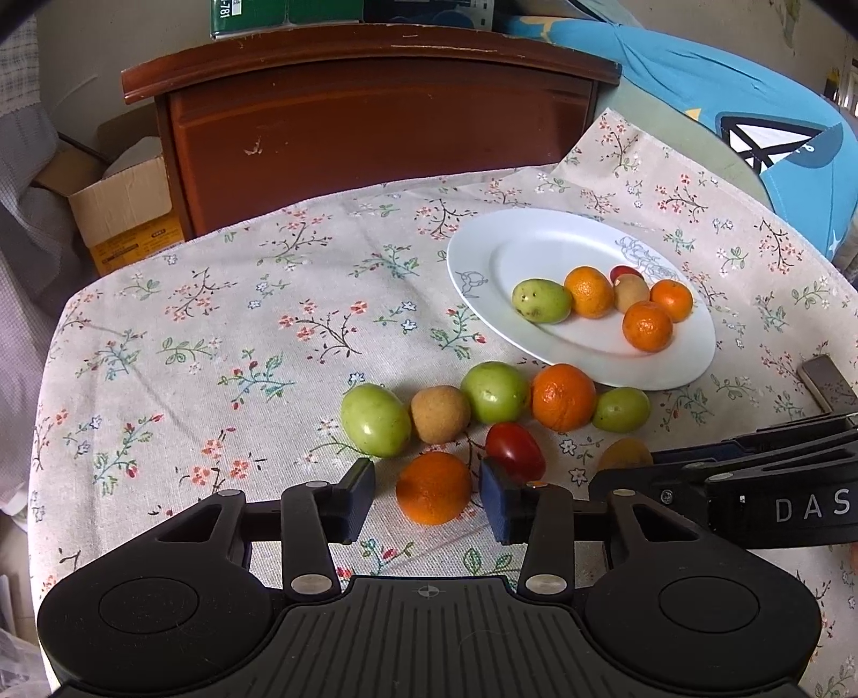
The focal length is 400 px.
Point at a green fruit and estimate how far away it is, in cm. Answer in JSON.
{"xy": [374, 417], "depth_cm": 16.5}
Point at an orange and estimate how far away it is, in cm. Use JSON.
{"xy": [564, 391], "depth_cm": 17.7}
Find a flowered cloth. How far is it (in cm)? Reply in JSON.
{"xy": [201, 369], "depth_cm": 20.3}
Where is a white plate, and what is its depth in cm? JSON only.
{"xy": [504, 248], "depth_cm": 29.3}
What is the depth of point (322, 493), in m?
0.102
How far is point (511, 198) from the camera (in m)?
0.375
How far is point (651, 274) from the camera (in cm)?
29.0
